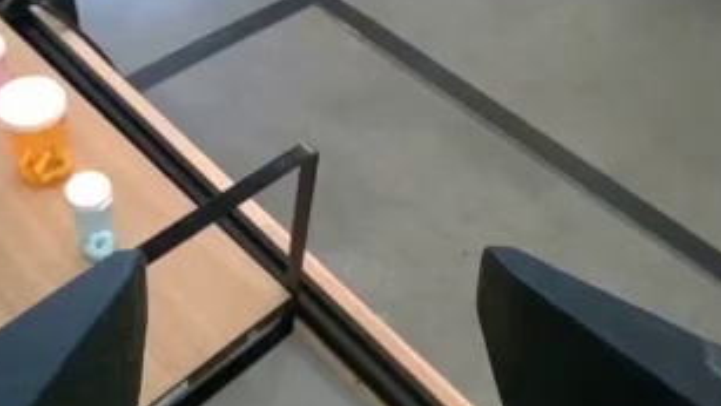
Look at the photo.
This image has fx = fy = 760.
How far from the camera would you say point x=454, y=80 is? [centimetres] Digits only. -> 198
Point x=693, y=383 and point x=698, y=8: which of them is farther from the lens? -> point x=698, y=8
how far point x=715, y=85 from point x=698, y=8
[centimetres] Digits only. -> 35
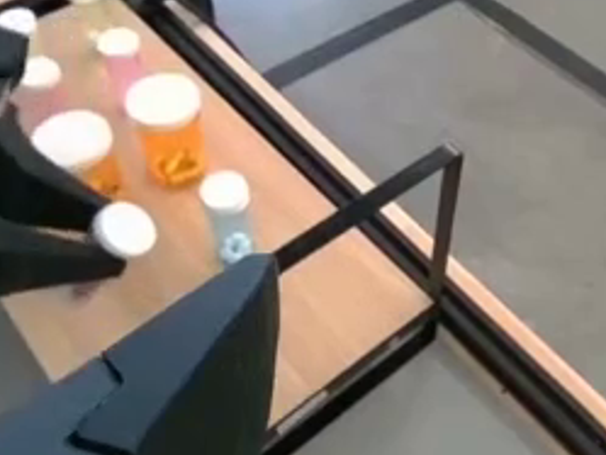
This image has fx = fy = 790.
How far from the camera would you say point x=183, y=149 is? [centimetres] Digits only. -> 52
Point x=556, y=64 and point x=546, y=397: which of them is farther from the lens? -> point x=556, y=64
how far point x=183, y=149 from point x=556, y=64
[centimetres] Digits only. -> 157
